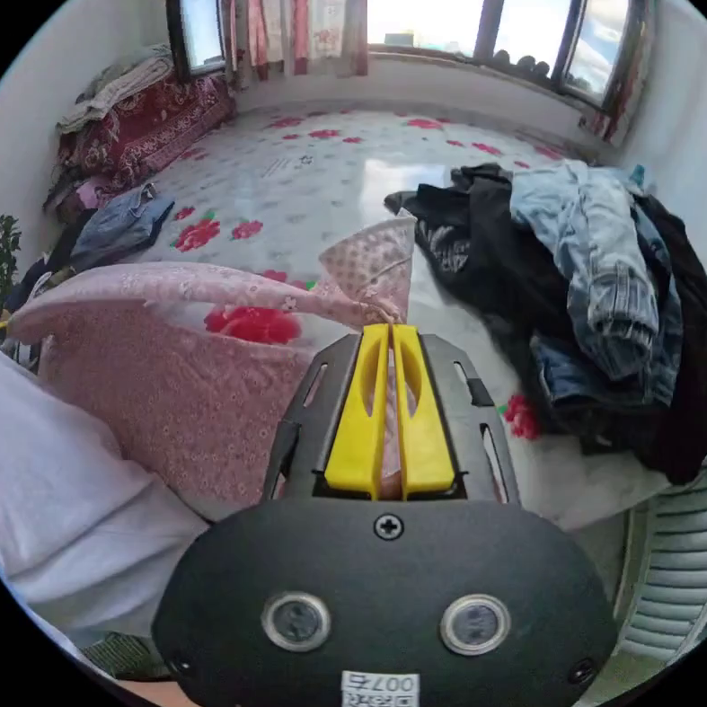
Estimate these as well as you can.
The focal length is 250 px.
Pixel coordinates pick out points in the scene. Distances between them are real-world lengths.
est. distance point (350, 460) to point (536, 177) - 29 in
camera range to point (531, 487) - 11 in
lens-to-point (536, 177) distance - 16 in
